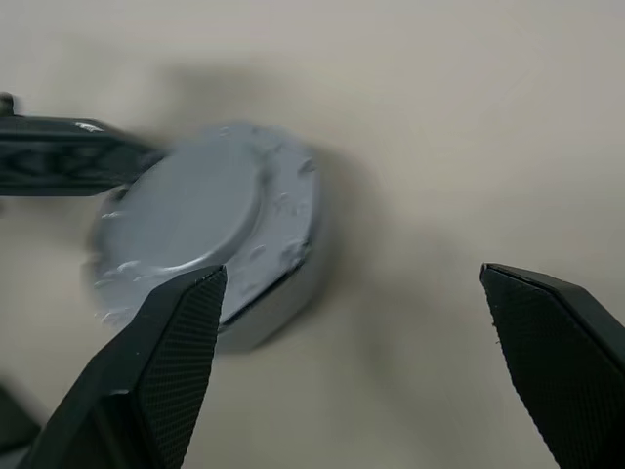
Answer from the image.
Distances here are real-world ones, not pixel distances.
Q1. What is the Euclidean distance between pixel [167, 453] and pixel [234, 172]? No need to be exact.
A1. 10 cm

Q2. What is the Euclidean distance between pixel [170, 316] and pixel [98, 152]? No need to be exact.
A2. 12 cm

Q3. What is the Euclidean distance between pixel [203, 313] and pixel [527, 405]? No need to be exact.
A3. 7 cm

Q4. At what distance from the camera does pixel [203, 313] appear? No need to be exact.
A4. It's about 8 cm away.

Q5. What's the depth to pixel [170, 316]? No need to be exact.
A5. Maybe 7 cm.

Q6. What's the depth to pixel [527, 405]? No need to be exact.
A6. Roughly 8 cm from the viewpoint.

Q7. Which is closer to the camera if you compare pixel [234, 172] and pixel [566, 357]?
A7. Should be pixel [566, 357].

